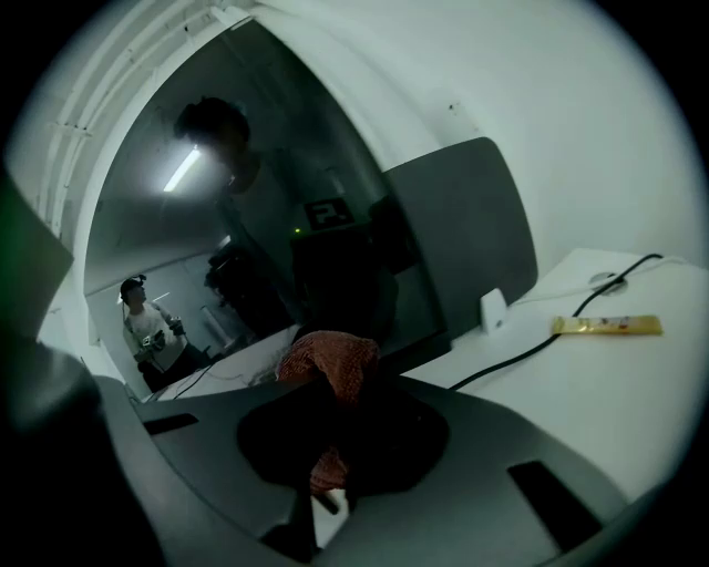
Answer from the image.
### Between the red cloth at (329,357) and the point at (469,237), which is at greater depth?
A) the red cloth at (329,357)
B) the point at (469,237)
B

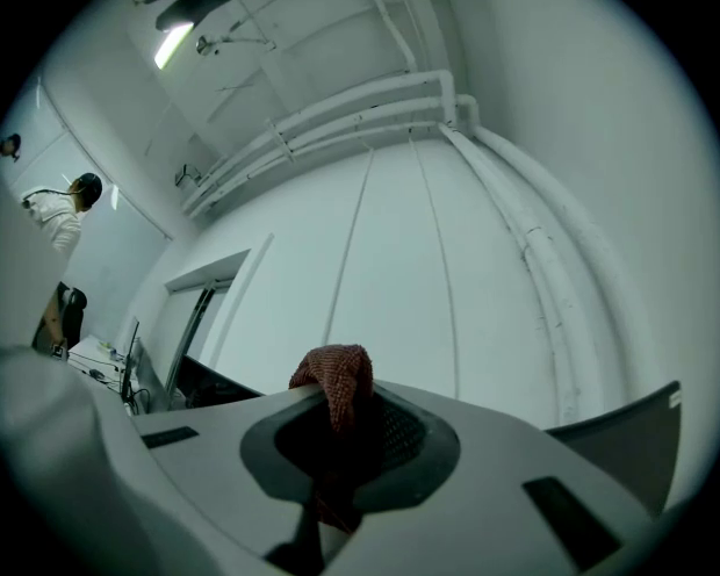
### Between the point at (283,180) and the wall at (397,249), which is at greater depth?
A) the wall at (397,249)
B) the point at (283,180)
B

